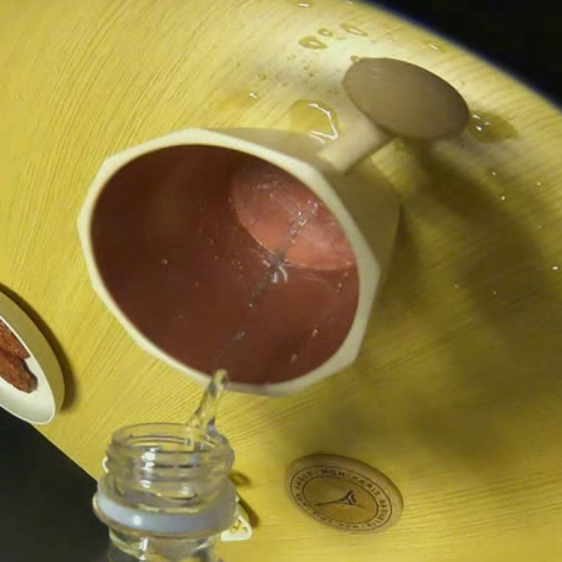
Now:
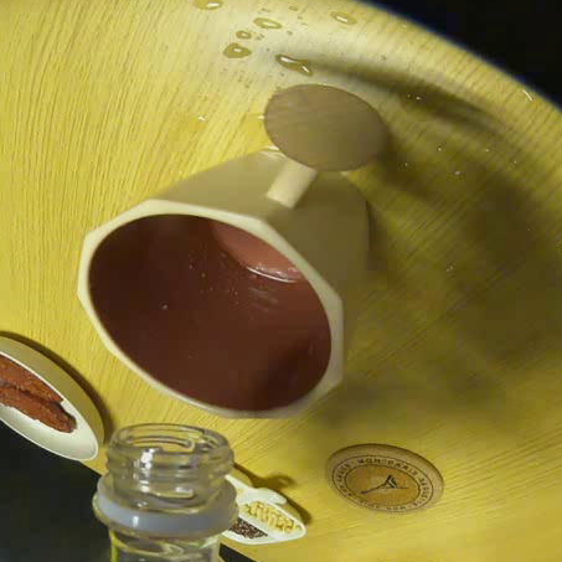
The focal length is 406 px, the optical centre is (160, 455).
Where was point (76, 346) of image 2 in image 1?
[54, 303]
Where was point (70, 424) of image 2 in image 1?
[31, 384]
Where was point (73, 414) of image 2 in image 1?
[37, 374]
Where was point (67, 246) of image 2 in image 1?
[73, 197]
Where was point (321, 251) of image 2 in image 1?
[367, 220]
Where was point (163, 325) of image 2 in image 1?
[158, 279]
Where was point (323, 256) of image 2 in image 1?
[368, 224]
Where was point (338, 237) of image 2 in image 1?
[379, 218]
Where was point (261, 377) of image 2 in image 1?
[262, 349]
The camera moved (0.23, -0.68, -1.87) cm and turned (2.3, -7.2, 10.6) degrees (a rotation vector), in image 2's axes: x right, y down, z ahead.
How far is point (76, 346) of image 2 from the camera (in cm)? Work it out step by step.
In image 1: (54, 303)
Lens distortion: too large to triangulate
Estimated depth: about 34.5 cm
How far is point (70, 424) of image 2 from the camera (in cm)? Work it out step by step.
In image 1: (31, 384)
Lens distortion: too large to triangulate
Estimated depth: about 46.4 cm
